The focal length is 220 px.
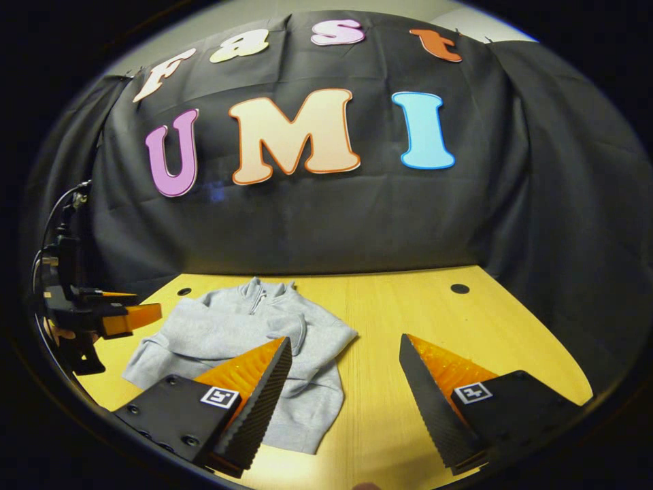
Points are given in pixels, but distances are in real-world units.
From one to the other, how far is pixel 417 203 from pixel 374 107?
1.196 ft

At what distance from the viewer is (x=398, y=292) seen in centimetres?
54.0

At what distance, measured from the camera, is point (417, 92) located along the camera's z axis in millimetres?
490

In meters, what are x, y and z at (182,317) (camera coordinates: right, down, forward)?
(-0.329, 0.180, 0.387)

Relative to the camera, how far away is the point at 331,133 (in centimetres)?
55.2

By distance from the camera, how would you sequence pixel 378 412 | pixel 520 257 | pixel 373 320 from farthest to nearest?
1. pixel 520 257
2. pixel 373 320
3. pixel 378 412

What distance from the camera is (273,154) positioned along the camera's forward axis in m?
0.574

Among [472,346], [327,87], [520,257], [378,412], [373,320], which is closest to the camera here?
[378,412]

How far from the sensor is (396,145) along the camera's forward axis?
0.553 meters

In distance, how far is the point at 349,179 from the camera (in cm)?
59.2

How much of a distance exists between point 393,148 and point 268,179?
38.0 centimetres

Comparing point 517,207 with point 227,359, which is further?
point 517,207

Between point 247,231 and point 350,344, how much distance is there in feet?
1.600

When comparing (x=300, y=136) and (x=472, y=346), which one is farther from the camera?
(x=300, y=136)

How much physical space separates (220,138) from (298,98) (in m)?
0.278

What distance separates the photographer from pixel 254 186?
611mm

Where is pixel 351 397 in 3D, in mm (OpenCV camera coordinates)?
(31, 260, 251)

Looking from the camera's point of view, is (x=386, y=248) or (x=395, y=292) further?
(x=386, y=248)

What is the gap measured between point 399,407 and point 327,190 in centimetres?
59.8

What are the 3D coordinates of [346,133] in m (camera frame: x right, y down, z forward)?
(0.051, -0.365, 0.552)

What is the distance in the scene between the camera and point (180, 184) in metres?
0.572

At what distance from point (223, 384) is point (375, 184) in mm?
612

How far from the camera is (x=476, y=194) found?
21.90 inches
